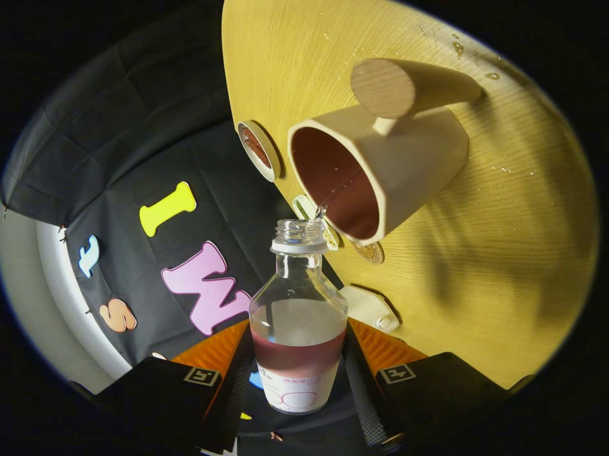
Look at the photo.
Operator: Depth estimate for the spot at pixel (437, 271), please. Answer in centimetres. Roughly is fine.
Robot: 24
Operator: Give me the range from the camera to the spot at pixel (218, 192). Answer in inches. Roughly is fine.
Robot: 31
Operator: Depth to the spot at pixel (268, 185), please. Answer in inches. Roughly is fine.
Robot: 32
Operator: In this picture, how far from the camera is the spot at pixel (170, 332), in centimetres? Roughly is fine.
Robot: 64
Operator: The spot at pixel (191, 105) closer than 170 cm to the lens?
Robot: Yes.
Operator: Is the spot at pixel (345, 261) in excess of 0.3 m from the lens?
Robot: Yes.
